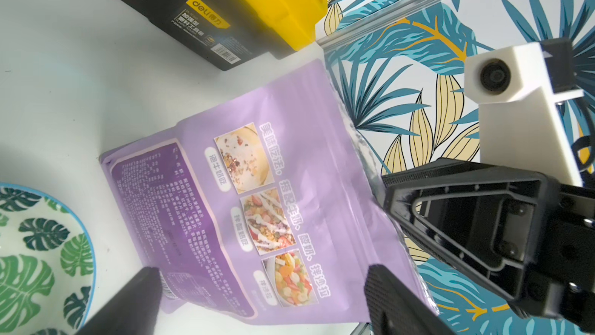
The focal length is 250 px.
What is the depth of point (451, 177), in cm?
14.5
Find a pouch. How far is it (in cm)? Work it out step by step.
Position in the image: (254, 188)
Opposite edges: (212, 108), (305, 322)
Span in the image = √((305 − 212)² + (322 − 108)²) = 233 px
True span ≈ 15.2 cm
Depth = focal length × true span / span in the image = 250 × 15.2 / 233 = 16.3 cm
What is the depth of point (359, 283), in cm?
15.4
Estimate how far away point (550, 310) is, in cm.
12.6
